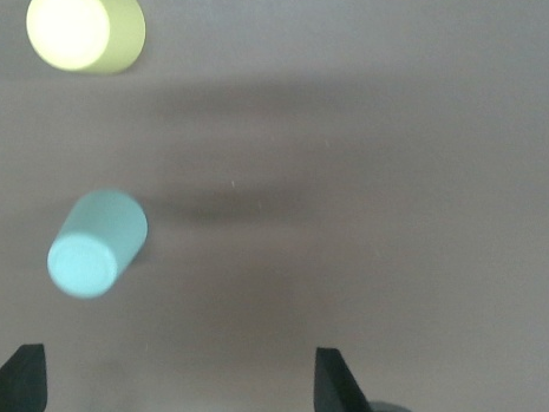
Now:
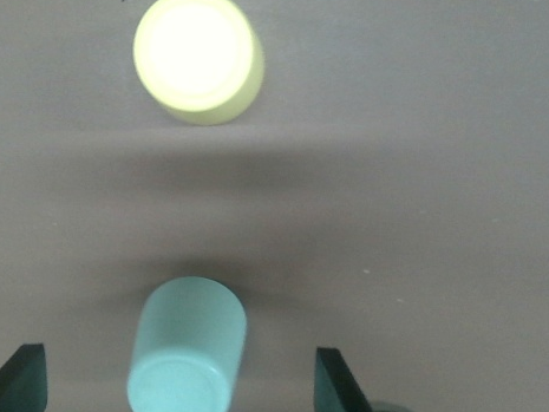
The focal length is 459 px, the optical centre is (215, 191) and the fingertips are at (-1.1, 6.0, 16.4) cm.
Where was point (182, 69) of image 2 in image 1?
[60, 40]
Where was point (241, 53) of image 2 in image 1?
[99, 28]
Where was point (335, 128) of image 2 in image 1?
[203, 75]
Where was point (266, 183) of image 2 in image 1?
[153, 119]
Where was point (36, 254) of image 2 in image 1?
out of view
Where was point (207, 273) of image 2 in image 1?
[116, 187]
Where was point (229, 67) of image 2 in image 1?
[92, 38]
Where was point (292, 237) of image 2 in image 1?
[176, 160]
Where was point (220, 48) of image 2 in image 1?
[85, 25]
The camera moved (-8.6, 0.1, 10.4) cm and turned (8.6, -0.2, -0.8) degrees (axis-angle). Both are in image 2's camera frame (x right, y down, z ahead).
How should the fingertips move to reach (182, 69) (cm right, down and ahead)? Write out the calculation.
In image 1: (60, 40)
Lens distortion: small
With the camera's turn undone = (60, 40) rotated by (-8.6, 0.2, 0.8) degrees = (69, 111)
Shift in x = 69 − 182 = -113 px
Pixels from centre = 69 − 215 = -146 px
Depth = (focal length × move right − pixels from centre × move ahead) / shift = (459 × (-8.6) − (-146) × 10.4) / (-113) = (-3947.4 − (-1518.4)) / (-113) = -2429 / (-113) = 21.5 cm
Right of the camera = (x − centre x) × depth / focal length = (182 − 215) × 21.5 / 459 = -1.5 cm
Down from the camera = (y − centre y) × depth / focal length = (69 − 191) × 21.5 / 459 = -5.7 cm
Offset = (right, down, depth) − fingertips = (-1.5, -5.7, 21.5) − (-1.1, 6.0, 16.4) = (-0.4, -11.7, 5.1) cm
Between the fingers? no
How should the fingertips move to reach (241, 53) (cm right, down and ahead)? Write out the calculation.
In image 1: (99, 28)
Lens distortion: small
With the camera's turn undone = (99, 28) rotated by (-8.6, 0.2, 0.8) degrees = (107, 101)
Shift in x = 107 − 241 = -134 px
Pixels from centre = 107 − 215 = -108 px
Depth = (focal length × move right − pixels from centre × move ahead) / shift = (459 × (-8.6) − (-108) × 10.4) / (-134) = (-3947.4 − (-1123.2)) / (-134) = -2824.2 / (-134) = 21.1 cm
Right of the camera = (x − centre x) × depth / focal length = (241 − 215) × 21.1 / 459 = 1.2 cm
Down from the camera = (y − centre y) × depth / focal length = (53 − 191) × 21.1 / 459 = -6.3 cm
Offset = (right, down, depth) − fingertips = (1.2, -6.3, 21.1) − (-1.1, 6.0, 16.4) = (2.3, -12.3, 4.7) cm
Between the fingers? no
